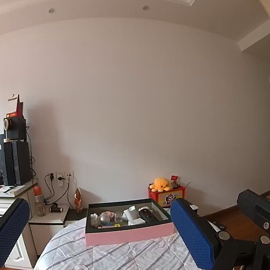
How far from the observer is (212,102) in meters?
1.974

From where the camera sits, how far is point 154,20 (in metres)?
1.908

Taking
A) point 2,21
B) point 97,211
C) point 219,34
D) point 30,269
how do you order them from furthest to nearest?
point 219,34, point 2,21, point 30,269, point 97,211

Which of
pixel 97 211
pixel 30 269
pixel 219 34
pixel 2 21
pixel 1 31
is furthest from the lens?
pixel 219 34

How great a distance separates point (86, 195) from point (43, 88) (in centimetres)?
117.1

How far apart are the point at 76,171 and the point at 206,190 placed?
58.81 inches

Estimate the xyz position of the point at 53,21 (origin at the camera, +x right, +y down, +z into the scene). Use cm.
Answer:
(-89.1, -143.4, 159.4)

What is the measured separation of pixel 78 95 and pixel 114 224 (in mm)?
1354

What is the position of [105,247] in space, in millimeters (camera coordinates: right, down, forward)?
(-71, 324, 411)

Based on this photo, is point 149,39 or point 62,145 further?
point 149,39

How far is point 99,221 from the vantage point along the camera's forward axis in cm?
53.6

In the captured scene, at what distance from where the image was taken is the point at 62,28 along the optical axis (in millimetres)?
1620

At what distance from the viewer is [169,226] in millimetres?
479

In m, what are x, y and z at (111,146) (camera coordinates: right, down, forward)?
(-0.225, 0.114, 1.620)

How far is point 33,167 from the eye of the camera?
55.75 inches

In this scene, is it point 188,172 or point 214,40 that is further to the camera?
point 214,40

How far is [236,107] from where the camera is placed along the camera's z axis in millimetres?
2087

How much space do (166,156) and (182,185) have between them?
14.95 inches

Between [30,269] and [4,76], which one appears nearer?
[30,269]

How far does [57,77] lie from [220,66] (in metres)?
2.144

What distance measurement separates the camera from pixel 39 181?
141.2cm

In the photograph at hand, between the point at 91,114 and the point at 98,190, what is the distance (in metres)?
0.745

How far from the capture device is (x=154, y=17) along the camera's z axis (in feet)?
6.026
